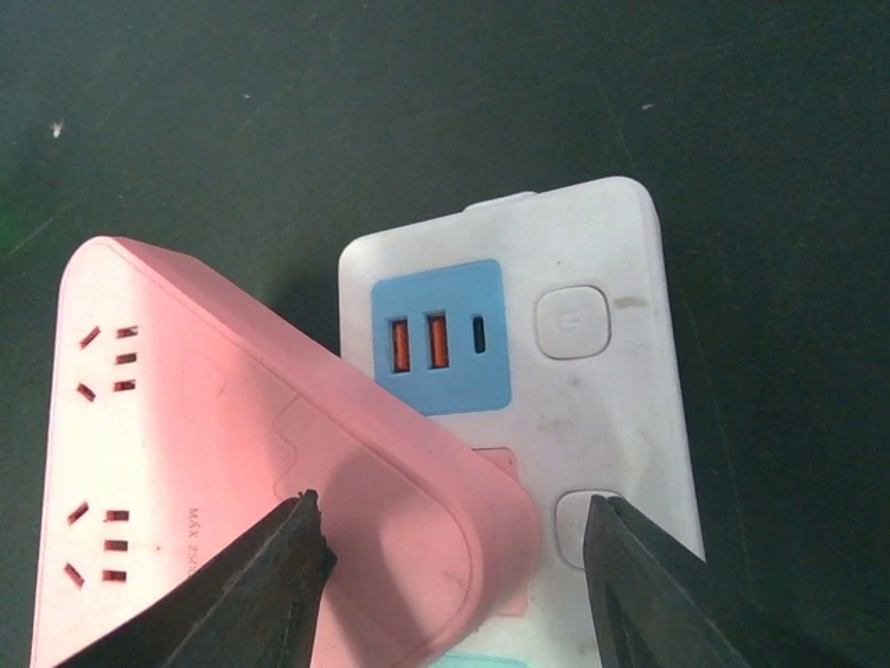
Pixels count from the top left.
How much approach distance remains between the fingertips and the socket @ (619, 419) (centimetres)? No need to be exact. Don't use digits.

two centimetres

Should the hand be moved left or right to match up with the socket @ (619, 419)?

right

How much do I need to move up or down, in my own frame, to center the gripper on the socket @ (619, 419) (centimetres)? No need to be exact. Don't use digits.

up by one centimetre

